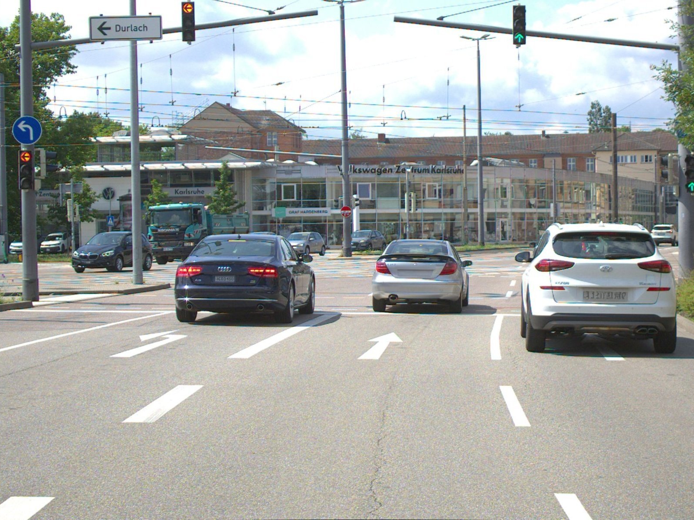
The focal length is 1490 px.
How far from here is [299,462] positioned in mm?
9844

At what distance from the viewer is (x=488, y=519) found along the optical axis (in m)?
8.01

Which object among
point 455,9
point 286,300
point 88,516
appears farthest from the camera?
point 455,9

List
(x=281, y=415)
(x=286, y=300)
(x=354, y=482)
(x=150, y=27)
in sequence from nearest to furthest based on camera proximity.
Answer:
1. (x=354, y=482)
2. (x=281, y=415)
3. (x=286, y=300)
4. (x=150, y=27)

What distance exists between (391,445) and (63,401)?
11.8 ft

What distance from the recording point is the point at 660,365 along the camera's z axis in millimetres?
17310

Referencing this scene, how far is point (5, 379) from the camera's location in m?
14.9

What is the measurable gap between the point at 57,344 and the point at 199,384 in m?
5.26

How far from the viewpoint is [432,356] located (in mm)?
18322

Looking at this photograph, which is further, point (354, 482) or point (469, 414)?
point (469, 414)

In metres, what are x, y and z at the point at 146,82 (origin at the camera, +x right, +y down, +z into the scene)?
(-5.17, -4.53, 38.31)

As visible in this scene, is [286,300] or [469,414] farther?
[286,300]

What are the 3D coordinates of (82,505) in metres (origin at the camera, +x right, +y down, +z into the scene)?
(-1.48, 1.36, 8.33)

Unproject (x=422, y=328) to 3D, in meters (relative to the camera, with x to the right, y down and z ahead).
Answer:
(1.20, 1.09, 23.76)

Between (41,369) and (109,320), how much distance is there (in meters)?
8.20

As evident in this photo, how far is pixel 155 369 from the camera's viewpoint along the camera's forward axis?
53.2ft

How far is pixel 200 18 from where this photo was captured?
30625 millimetres

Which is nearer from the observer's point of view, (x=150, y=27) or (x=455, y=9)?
(x=150, y=27)

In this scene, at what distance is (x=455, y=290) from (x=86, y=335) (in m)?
8.29

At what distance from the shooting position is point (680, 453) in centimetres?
1044

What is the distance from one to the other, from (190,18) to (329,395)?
59.8ft

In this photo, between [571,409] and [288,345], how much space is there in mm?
7161

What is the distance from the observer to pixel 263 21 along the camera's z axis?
31.0m
